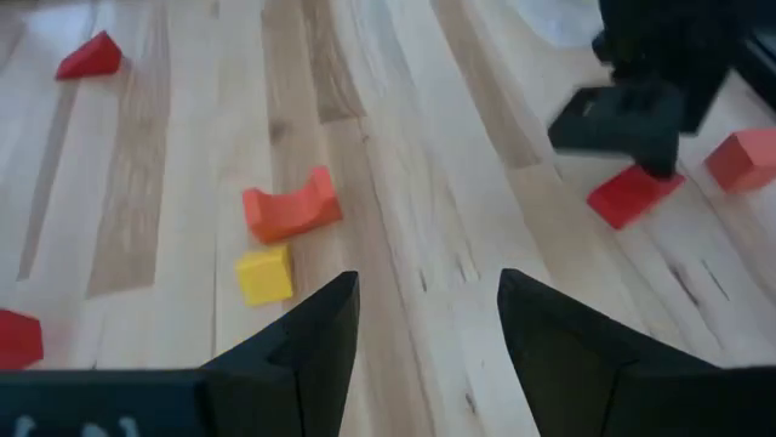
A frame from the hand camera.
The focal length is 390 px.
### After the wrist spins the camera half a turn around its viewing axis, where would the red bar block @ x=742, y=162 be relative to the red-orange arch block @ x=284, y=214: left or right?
left

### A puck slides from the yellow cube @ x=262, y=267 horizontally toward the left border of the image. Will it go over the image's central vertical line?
no

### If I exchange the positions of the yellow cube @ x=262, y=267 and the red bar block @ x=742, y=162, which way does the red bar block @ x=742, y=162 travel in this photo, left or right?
left

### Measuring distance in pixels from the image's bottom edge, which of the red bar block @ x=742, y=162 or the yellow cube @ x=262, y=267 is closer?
the yellow cube

